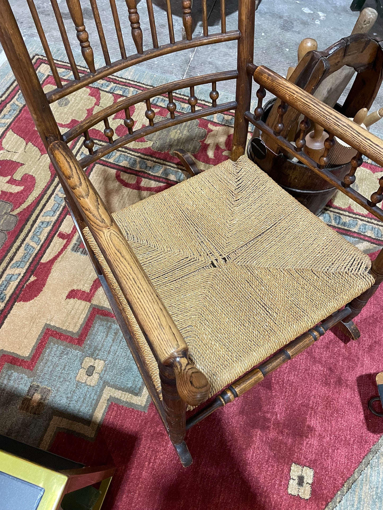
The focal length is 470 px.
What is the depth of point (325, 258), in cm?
100.0
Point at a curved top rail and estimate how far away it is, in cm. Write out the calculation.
Position in the image: (137, 61)
Endpoints: (46, 94), (238, 30)
Size in pixels = sqrt((238 - 46)^2 + (94 - 30)^2) = 202 px
Physical size: about 40.8 cm
Depth = focal length * physical size / size in pixels = 470 * 40.8 / 202 = 94.9 cm
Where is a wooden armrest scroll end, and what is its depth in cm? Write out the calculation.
Position in the image: (190, 382)
Endpoints: (178, 357), (201, 403)
Size in pixels = sqrt((201 - 178)^2 + (403 - 357)^2) = 51 px
Physical size: about 7.0 cm
Depth = focal length * physical size / size in pixels = 470 * 7.0 / 51 = 64.5 cm
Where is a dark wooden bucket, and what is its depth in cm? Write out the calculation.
Position in the image: (298, 176)
Endpoints: (250, 141), (330, 199)
Size in pixels = sqrt((330 - 250)^2 + (199 - 141)^2) = 99 px
Physical size: about 28.4 cm
Depth = focal length * physical size / size in pixels = 470 * 28.4 / 99 = 134.8 cm
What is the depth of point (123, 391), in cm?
124.7
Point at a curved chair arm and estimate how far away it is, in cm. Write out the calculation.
Position in the image: (132, 277)
Endpoints: (54, 142), (201, 401)
Size in pixels = sqrt((201 - 54)^2 + (401 - 142)^2) = 298 px
Physical size: about 44.7 cm
Depth = focal length * physical size / size in pixels = 470 * 44.7 / 298 = 70.5 cm
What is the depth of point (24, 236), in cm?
149.8
